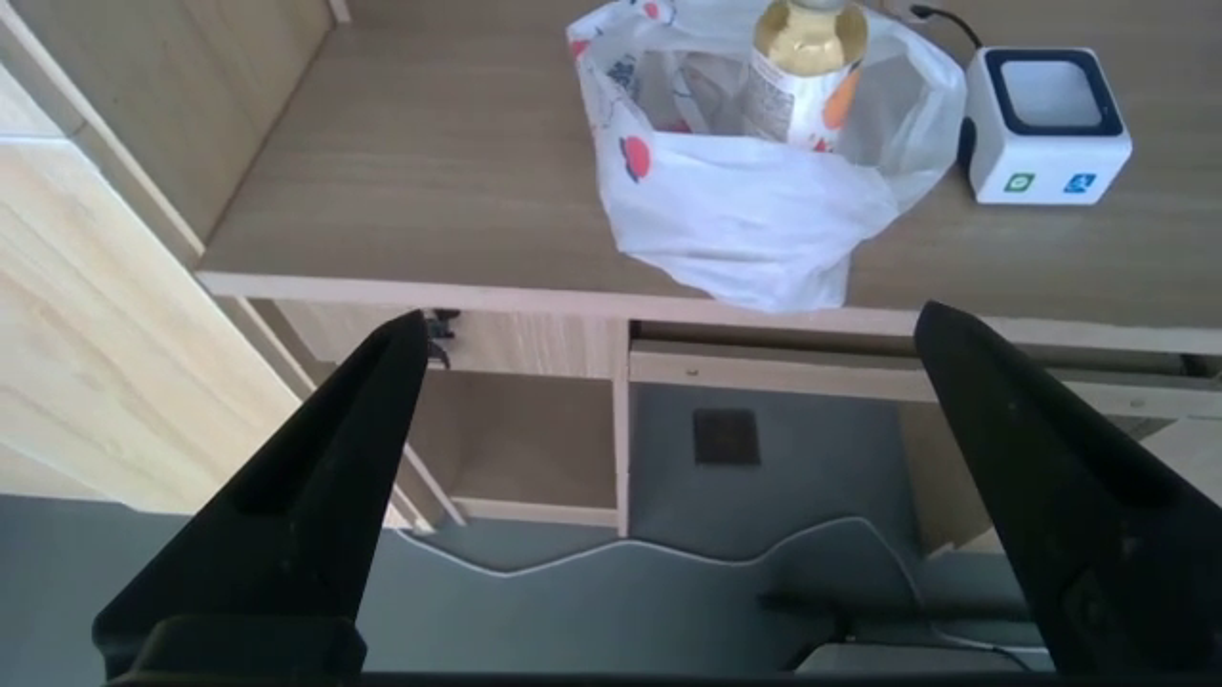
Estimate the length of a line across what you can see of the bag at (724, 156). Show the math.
Actual span ≈ 26.4 cm
Endpoints: (596, 156), (955, 156)
Span in the image = 955 − 596 = 359 px
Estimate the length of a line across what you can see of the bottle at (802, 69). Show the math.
Actual span ≈ 6.6 cm
Endpoints: (753, 58), (855, 81)
Span in the image = √((855 − 753)² + (81 − 58)²) = 105 px
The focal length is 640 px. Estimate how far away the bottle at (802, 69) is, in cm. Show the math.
Depth = focal length × actual span ÷ span in the image = 640 × 6.6 ÷ 105 = 40.2 cm
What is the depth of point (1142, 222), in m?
0.48
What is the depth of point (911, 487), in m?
1.11
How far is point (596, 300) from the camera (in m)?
0.45
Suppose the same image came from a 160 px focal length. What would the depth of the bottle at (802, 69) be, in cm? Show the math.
Depth = focal length × actual span ÷ span in the image = 160 × 6.6 ÷ 105 = 10.1 cm
